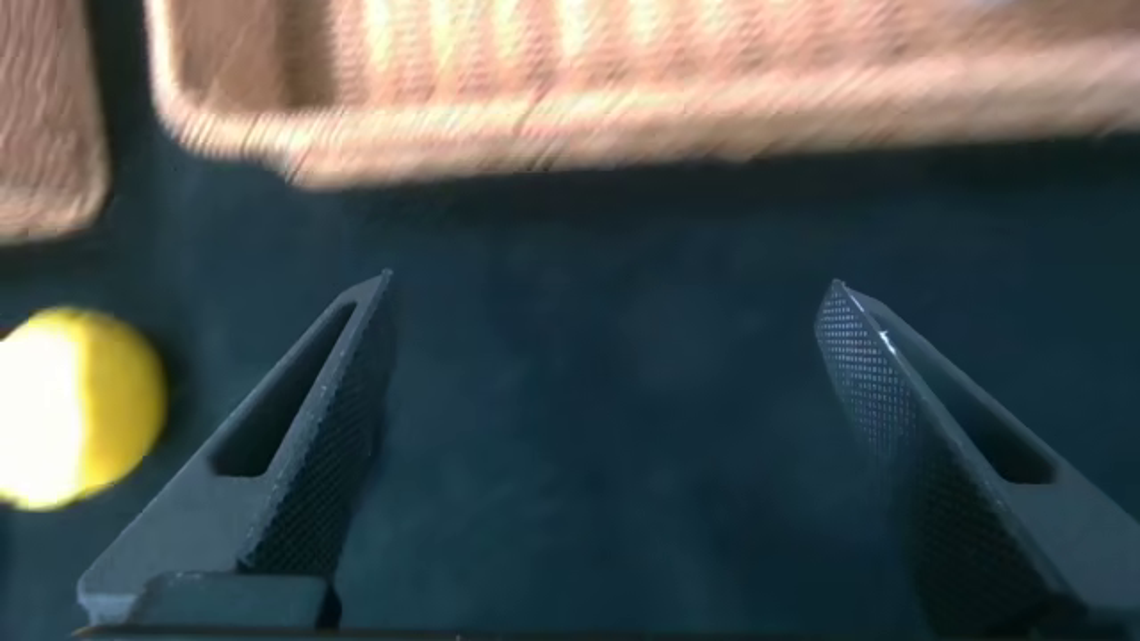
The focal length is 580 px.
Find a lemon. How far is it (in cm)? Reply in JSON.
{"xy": [81, 367], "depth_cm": 24.3}
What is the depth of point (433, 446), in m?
0.272
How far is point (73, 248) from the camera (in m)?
0.290
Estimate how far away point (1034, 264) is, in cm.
23.1
